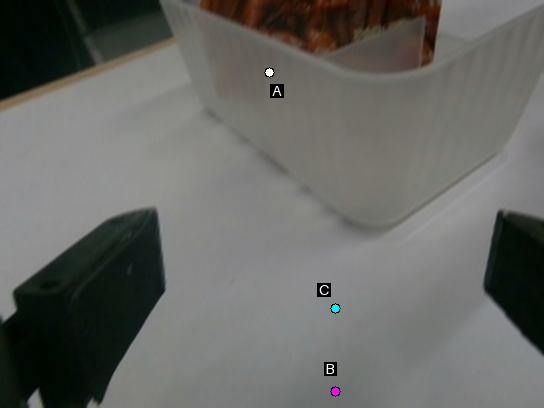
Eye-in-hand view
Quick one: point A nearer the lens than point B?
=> Nope
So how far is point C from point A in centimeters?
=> Roughly 11.8cm in a straight line.
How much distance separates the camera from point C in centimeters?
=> Estimated at 17.1cm.
